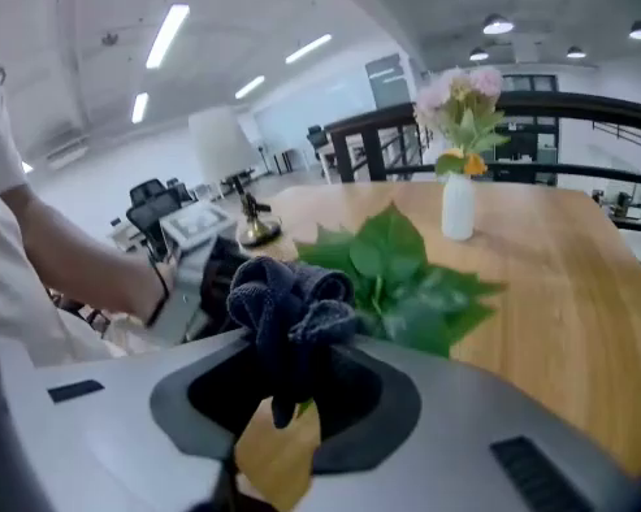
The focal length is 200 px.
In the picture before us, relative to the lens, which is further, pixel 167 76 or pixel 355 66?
pixel 355 66

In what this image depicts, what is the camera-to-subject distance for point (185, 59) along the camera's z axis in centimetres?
215.5

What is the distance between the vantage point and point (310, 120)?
178.16 inches

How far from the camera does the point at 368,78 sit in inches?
136.31

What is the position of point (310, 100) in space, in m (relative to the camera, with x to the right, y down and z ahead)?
(-0.159, -4.007, 4.193)

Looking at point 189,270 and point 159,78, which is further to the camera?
point 159,78

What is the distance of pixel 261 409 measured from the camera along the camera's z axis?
0.642 ft

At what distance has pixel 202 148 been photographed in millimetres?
362

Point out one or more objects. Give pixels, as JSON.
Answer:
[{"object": "leaves", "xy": [403, 277]}, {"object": "cloth", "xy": [289, 308]}]

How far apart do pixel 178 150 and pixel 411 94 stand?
19.675ft

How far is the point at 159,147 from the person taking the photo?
3.577m

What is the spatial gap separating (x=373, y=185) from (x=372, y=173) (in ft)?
0.330

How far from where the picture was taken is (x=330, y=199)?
0.688 meters

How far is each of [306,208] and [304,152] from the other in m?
5.315

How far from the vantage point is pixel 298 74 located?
3819 millimetres

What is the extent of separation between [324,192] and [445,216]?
1.656 feet

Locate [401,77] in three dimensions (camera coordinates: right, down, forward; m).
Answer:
(1.929, -3.815, 3.226)

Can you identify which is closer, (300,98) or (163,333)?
(163,333)
